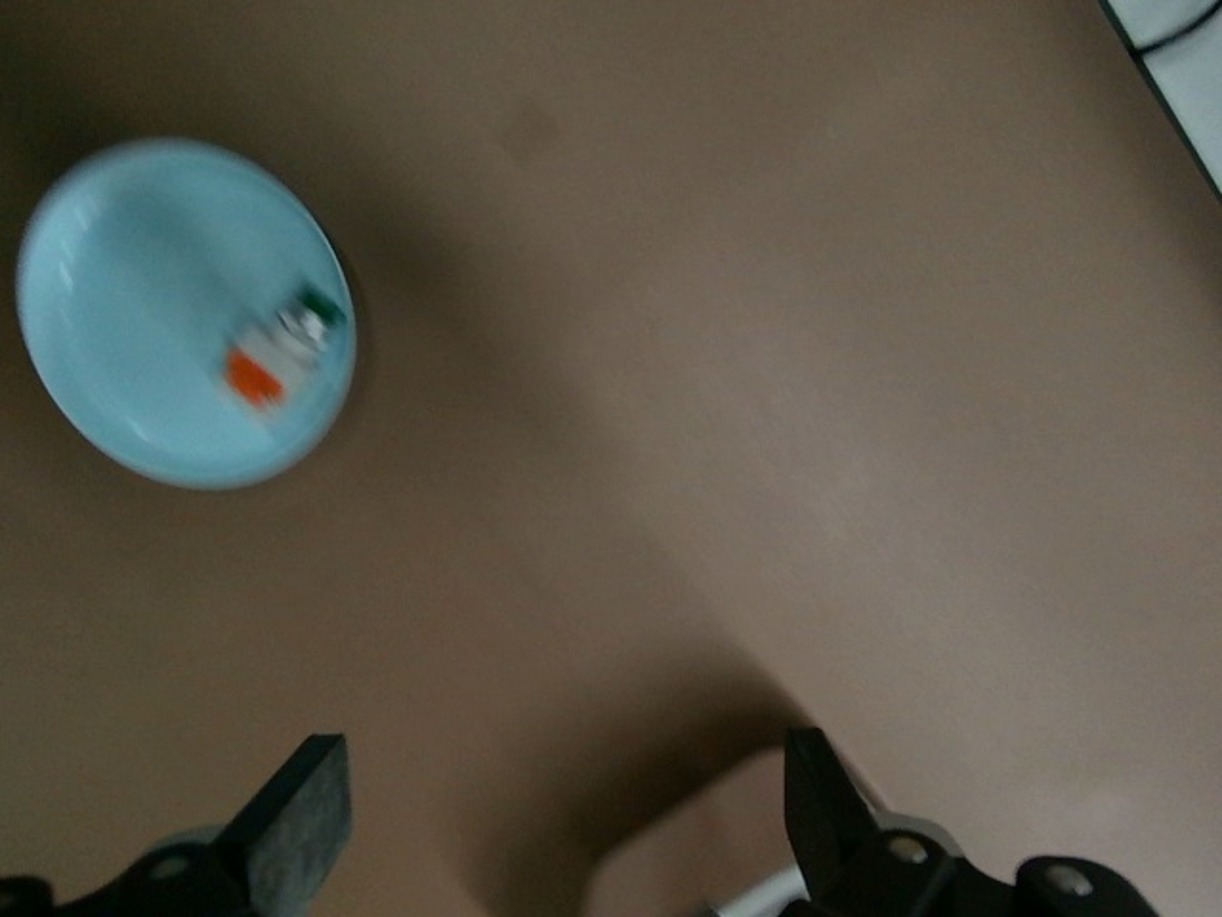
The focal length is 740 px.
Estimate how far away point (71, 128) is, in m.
0.40
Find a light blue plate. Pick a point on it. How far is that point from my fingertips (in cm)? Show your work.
Where the fingertips would meet: pixel (571, 746), depth ~ 16.4 cm
Light blue plate: pixel (167, 243), depth ~ 41.2 cm
Forward = object depth - fingertip depth = 41.2 - 16.4 = 24.8 cm
Right of the fingertips ~ -24.2 cm
Down from the fingertips ~ -18.7 cm
Total distance = sqrt(forward**2 + right**2 + down**2) = sqrt(24.8**2 + (-24.2)**2 + (-18.7)**2) = 39.4 cm
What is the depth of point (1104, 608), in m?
0.46
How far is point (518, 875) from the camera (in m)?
0.50
